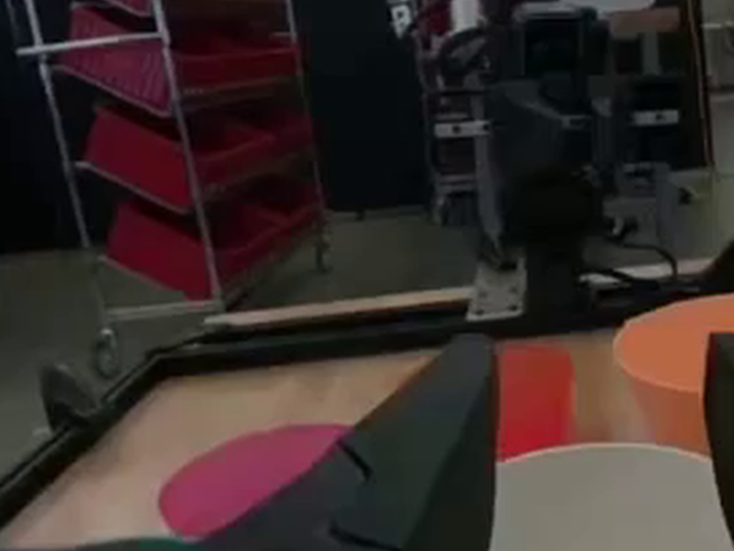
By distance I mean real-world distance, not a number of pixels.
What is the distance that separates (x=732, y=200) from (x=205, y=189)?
2.102m

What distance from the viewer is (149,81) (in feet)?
9.483

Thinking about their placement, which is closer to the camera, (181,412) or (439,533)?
(439,533)

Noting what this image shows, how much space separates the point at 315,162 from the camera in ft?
13.339

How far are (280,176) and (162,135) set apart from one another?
0.919 metres

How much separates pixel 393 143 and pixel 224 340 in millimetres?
3452

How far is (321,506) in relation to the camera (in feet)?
0.217

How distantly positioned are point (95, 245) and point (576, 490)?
366.1 cm

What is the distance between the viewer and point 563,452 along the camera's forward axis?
403 millimetres

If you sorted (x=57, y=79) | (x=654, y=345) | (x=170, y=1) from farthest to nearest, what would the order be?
(x=57, y=79), (x=170, y=1), (x=654, y=345)

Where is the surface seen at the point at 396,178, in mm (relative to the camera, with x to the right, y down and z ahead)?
(154, -477, 4306)

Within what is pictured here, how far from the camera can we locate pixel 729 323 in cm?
57.7

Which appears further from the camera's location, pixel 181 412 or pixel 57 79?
pixel 57 79

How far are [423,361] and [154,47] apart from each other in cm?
235.2

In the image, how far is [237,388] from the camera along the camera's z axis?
78.1cm

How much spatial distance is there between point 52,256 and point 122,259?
1952 mm

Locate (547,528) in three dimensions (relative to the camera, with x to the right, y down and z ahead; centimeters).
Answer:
(8.2, 11.4, 39.3)

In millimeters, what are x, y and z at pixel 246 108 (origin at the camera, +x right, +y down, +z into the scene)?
(-489, -699, 3747)

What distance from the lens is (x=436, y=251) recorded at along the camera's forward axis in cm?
398.1

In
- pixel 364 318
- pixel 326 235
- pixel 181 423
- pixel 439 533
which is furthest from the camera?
pixel 326 235

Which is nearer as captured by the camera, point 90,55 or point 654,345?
point 654,345

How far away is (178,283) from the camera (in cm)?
329.7

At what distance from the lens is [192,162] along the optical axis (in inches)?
122.07
